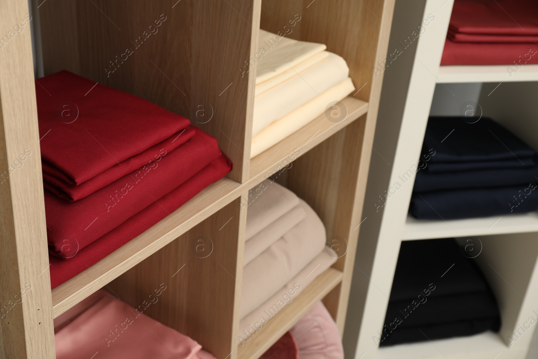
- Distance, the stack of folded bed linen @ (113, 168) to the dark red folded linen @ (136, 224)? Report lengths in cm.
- Around 7.9 cm
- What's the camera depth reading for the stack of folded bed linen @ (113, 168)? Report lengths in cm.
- Around 97.5 cm
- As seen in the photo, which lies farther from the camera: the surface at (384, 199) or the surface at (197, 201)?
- The surface at (384, 199)
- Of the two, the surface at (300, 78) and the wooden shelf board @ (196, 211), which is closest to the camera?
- The wooden shelf board @ (196, 211)
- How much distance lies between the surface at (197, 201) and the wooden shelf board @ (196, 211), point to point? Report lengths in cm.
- Around 2.5 cm
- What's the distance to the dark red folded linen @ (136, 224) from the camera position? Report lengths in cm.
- Around 99.7 cm
